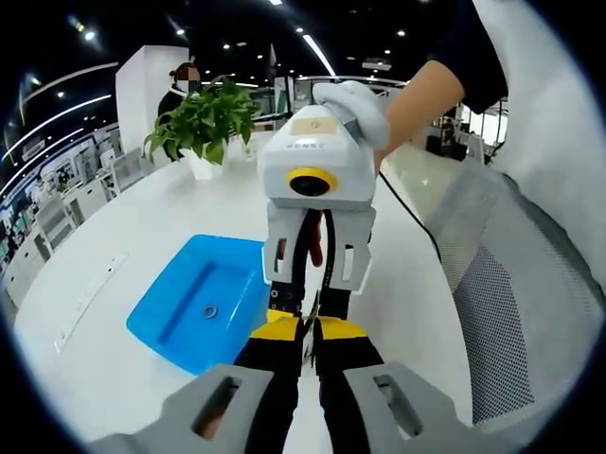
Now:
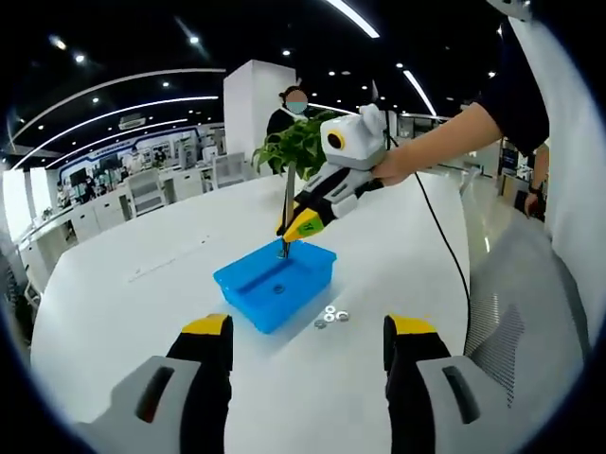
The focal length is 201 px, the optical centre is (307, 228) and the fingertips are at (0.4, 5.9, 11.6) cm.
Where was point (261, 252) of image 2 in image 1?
[176, 264]
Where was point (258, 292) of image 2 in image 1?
[185, 327]
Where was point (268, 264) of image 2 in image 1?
[188, 279]
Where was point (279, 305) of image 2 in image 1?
[215, 335]
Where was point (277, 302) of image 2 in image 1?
[212, 332]
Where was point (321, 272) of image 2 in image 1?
[253, 269]
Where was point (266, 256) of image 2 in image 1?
[183, 270]
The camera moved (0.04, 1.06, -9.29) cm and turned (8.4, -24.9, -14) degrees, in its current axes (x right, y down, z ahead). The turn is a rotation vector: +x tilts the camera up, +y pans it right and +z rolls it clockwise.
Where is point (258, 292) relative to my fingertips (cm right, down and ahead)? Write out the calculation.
Match in image 1: (185, 327)
Lens distortion: too large to triangulate
Depth ≈ 31.3 cm
Right of the camera ≈ -8.0 cm
Down from the camera ≈ 10.7 cm
Offset = (right, down, depth) − fingertips = (-8.0, 10.7, 31.3) − (0.4, 5.9, 11.6) = (-8.4, 4.8, 19.7) cm
Between the fingers? no
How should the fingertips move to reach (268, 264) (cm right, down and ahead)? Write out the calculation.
Match in image 1: (188, 279)
Lens distortion: significant, but it mostly cancels in the depth
Without the rotation = (188, 279) rotated by (-8.4, 24.9, 14) degrees = (273, 284)
Disparity in y = 284 − 264 = 20 px
Pixels from centre = 284 − 228 = 56 px
Depth = (focal length × move down − pixels from centre × move ahead) ÷ disparity = (201 × 1.06 − 56 × (-9.29)) ÷ 20 = (213.06 − (-520.24)) ÷ 20 = 733.3 ÷ 20 = 36.7 cm
Right of the camera ≈ -7.3 cm
Down from the camera ≈ 6.8 cm
Offset = (right, down, depth) − fingertips = (-7.3, 6.8, 36.7) − (0.4, 5.9, 11.6) = (-7.7, 0.9, 25.1) cm
Between the fingers? no
